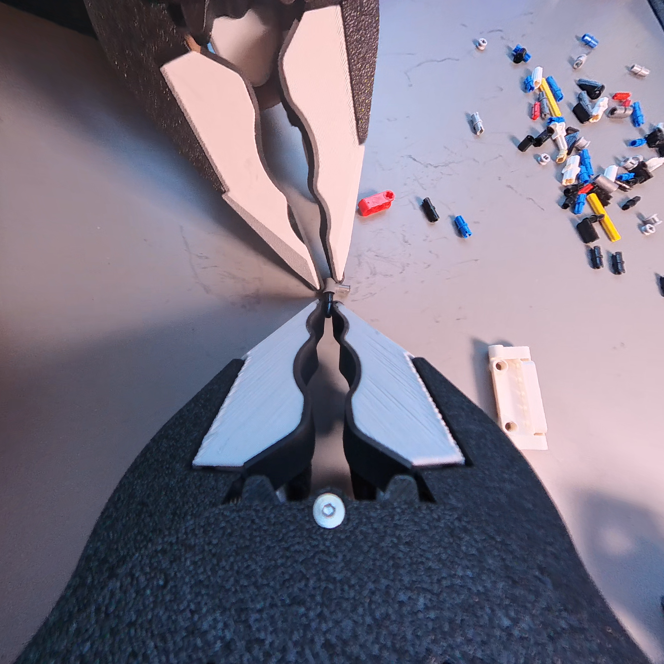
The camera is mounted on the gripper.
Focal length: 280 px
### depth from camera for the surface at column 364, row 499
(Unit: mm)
135 mm

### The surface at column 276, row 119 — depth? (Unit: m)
0.183 m

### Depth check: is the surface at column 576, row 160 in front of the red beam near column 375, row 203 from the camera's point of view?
no

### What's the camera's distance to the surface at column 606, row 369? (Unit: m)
0.177 m

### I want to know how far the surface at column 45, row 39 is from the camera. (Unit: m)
0.168 m

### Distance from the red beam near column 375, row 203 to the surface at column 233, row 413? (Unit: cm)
14.8 cm

